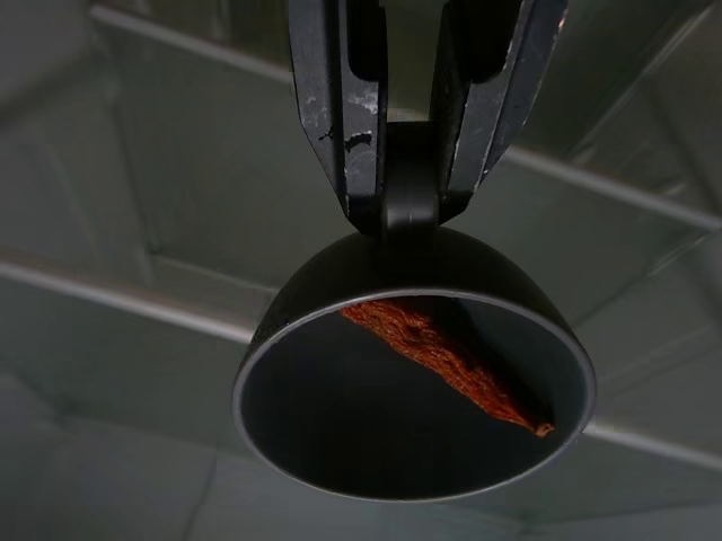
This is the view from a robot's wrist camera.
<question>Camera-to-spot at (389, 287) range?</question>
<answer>In this image, the depth of the spot at (389, 287) is roughly 0.079 m.</answer>
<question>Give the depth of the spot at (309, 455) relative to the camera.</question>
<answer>The spot at (309, 455) lies at roughly 0.148 m from the camera.</answer>
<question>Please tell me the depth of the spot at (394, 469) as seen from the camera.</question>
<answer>The camera sees the spot at (394, 469) at a depth of 0.157 m.</answer>
